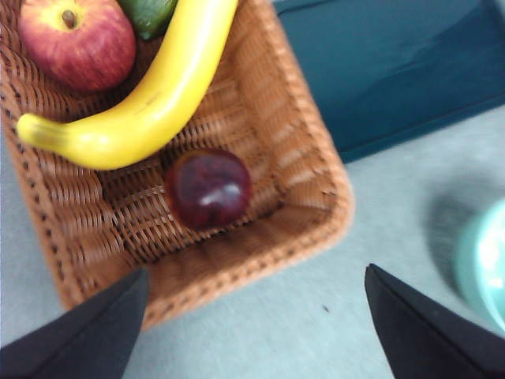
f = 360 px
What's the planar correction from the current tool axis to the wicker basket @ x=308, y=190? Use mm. Move the gripper 36 mm to the right and 24 mm down.
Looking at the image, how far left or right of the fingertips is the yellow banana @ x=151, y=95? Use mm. Probably 76 mm to the left.
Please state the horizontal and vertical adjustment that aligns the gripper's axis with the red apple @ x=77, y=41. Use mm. The in-plane displacement from the gripper axis to the red apple @ x=77, y=41 amounts to 114 mm to the left and 79 mm up.
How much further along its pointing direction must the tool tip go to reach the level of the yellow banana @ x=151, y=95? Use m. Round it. Roughly 0.15 m.
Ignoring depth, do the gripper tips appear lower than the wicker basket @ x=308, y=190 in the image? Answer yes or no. Yes.
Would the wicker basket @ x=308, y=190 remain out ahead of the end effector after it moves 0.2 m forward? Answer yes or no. No
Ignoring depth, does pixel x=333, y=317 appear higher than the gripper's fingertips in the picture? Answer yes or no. No.
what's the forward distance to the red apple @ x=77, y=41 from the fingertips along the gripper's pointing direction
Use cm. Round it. Approx. 14 cm.
